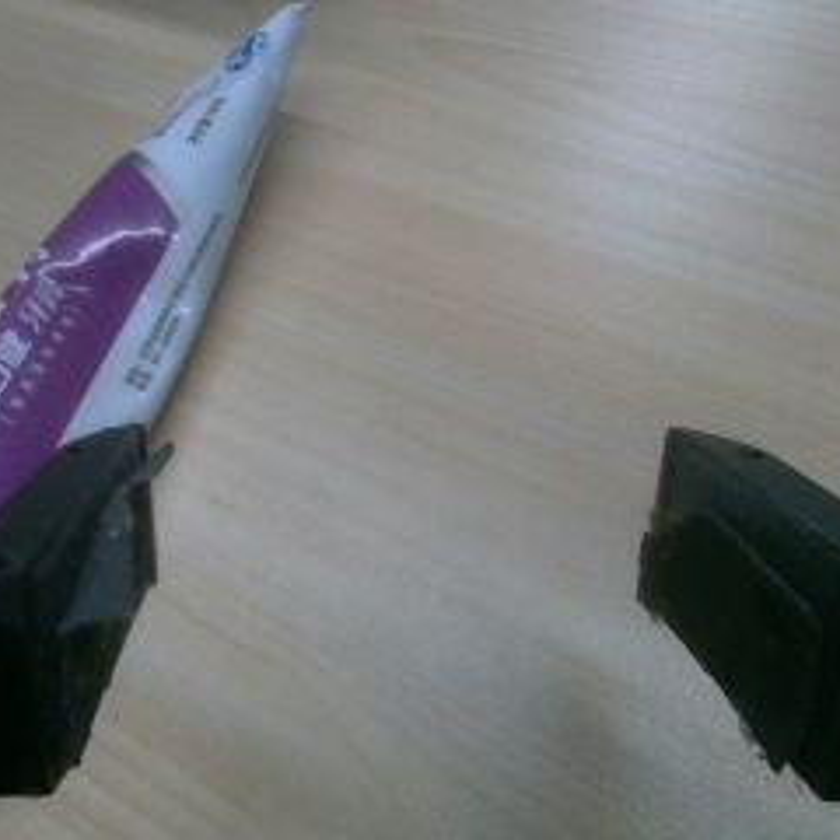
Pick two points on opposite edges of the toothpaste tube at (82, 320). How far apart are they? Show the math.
Real size ≈ 3.6 cm
Opposite edges: (15, 279), (173, 377)
Size in the image = √((173 - 15)² + (377 - 279)²) = 186 px
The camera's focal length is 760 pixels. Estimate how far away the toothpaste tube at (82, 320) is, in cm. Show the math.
Depth = focal length · real size / size in the image = 760 · 3.6 / 186 = 14.7 cm
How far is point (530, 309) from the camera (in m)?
0.173
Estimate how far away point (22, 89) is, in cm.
23.9
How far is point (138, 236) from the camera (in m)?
0.159
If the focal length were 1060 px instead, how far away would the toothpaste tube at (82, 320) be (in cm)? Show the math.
Depth = focal length · real size / size in the image = 1060 · 3.6 / 186 = 20.5 cm
